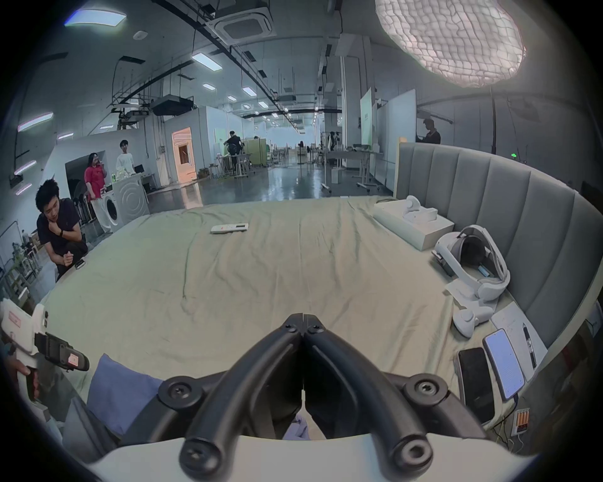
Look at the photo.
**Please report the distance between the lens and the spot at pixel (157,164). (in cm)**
511.4

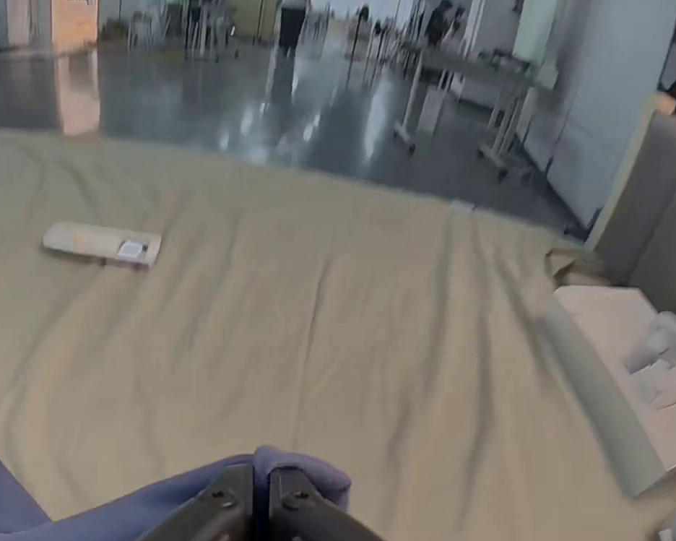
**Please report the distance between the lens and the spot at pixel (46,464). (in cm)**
23.9

